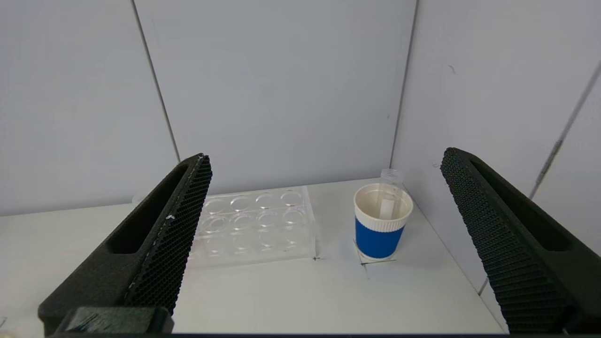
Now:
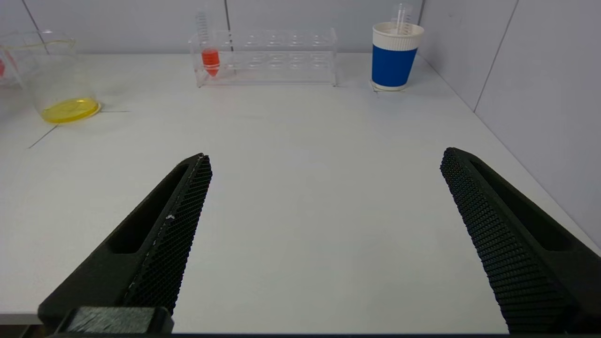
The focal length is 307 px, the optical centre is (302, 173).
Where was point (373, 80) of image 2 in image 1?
[359, 247]
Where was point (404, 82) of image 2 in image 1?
[393, 251]
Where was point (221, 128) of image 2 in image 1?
out of view
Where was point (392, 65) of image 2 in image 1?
[379, 241]
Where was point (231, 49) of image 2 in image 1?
hidden
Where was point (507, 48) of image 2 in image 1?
hidden
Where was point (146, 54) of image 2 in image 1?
[83, 208]
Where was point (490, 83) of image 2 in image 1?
hidden
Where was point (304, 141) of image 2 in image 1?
out of view
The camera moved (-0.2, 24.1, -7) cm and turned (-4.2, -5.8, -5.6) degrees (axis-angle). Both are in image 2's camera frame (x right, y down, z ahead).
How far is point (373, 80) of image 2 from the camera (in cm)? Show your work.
Same point in image 1: (359, 247)
Lens distortion: small
Corrected for the turn = (359, 247) rotated by (4.2, 5.8, 5.6) degrees = (384, 232)
Disparity in y = 232 - 80 = 152 px
Pixels from centre = 232 - 173 = 59 px
Depth = (focal length × move down - pixels from centre × move ahead) / disparity = (307 × 24.1 - 59 × (-7)) / 152 = (7398.7 - (-413)) / 152 = 7811.7 / 152 = 51.4 cm
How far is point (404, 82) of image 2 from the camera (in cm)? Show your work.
Same point in image 1: (393, 251)
Lens distortion: small
Corrected for the turn = (393, 251) rotated by (4.2, 5.8, 5.6) degrees = (419, 240)
Disparity in y = 240 - 82 = 158 px
Pixels from centre = 240 - 173 = 67 px
Depth = (focal length × move down - pixels from centre × move ahead) / disparity = (307 × 24.1 - 67 × (-7)) / 158 = (7398.7 - (-469)) / 158 = 7867.7 / 158 = 49.8 cm
